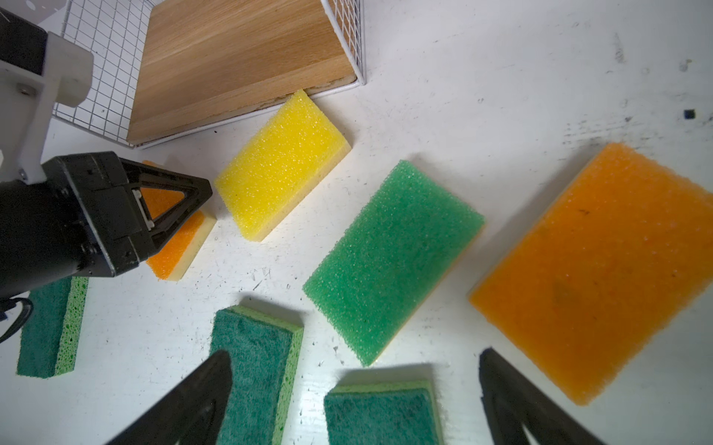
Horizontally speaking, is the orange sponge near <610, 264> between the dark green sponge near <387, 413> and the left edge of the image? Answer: no
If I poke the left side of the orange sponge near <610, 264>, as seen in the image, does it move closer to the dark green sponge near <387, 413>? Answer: no
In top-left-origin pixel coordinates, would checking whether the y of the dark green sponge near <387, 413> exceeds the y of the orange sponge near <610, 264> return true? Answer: yes
